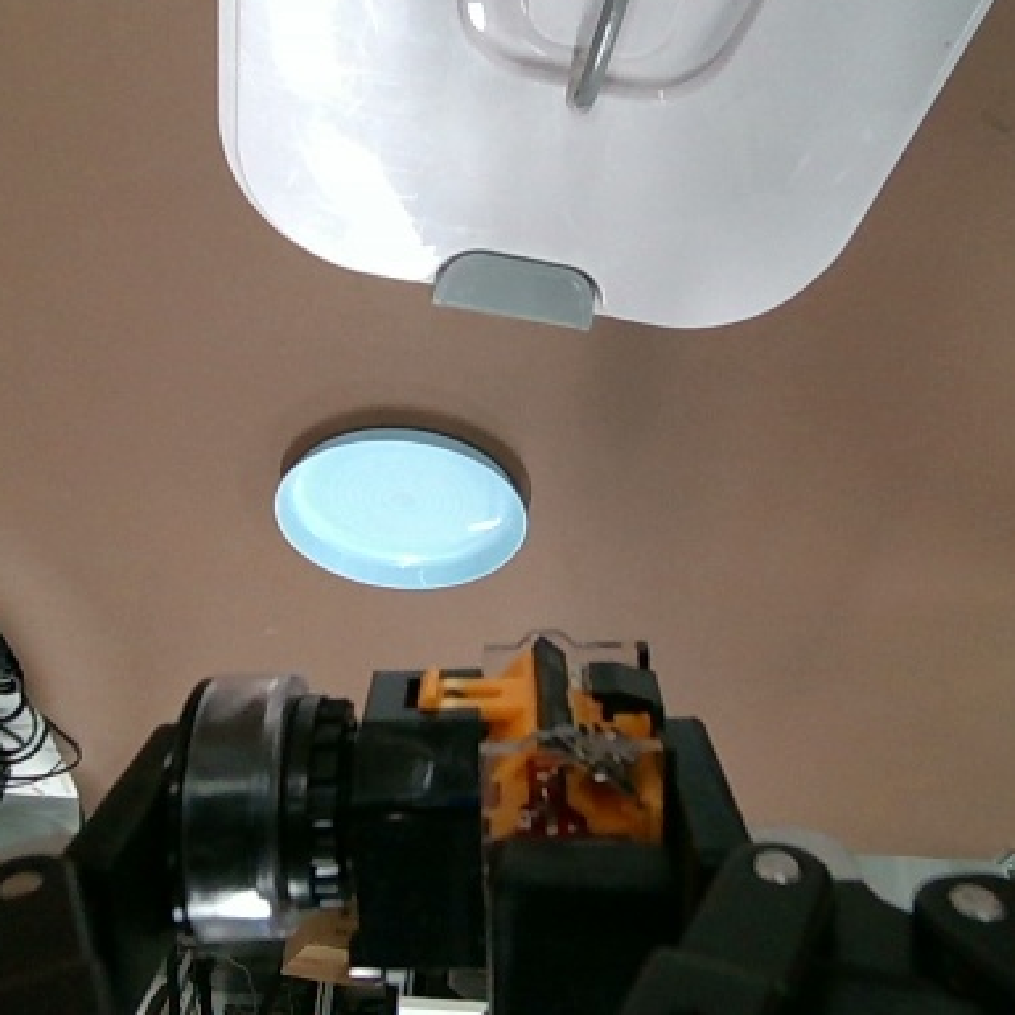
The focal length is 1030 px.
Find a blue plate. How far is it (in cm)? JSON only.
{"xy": [403, 508], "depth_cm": 76.8}
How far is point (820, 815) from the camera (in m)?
1.203
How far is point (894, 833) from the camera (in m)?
1.240
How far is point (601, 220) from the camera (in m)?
0.377
